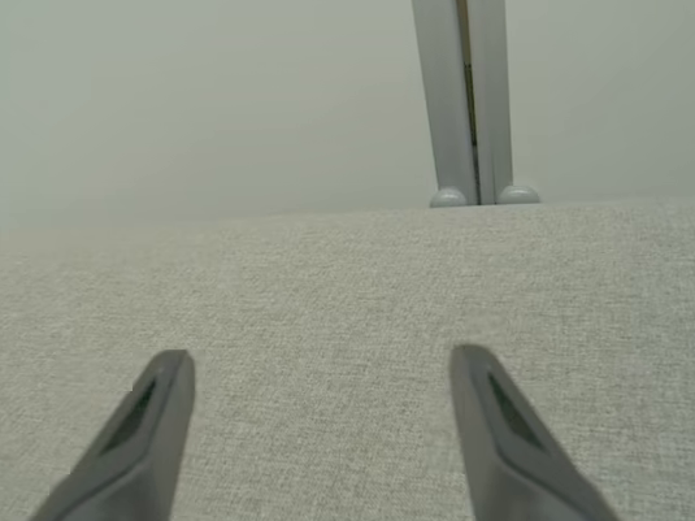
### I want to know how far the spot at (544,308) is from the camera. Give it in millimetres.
Roughly 262mm from the viewpoint.

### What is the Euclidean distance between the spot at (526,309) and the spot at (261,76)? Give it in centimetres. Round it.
Just about 50cm.

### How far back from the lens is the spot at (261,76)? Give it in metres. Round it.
It's 0.68m away.

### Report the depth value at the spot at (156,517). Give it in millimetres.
81mm.

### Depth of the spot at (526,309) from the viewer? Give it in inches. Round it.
Around 10in.

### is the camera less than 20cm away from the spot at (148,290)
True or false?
false

